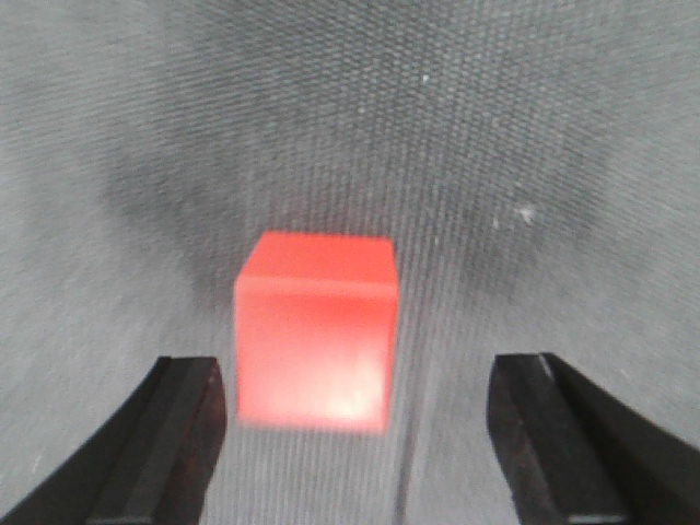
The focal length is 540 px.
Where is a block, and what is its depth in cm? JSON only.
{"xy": [315, 334], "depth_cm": 10.5}
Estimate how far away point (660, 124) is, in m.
0.123
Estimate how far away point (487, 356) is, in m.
0.142
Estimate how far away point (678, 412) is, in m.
0.145
